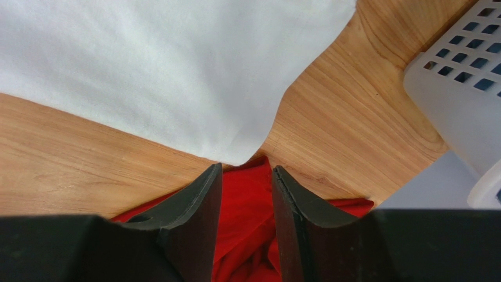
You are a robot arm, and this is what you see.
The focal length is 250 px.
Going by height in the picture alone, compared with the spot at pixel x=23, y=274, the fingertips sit higher.
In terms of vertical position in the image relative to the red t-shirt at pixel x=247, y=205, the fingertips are further up.
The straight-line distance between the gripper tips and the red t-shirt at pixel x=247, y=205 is 10.0 centimeters.
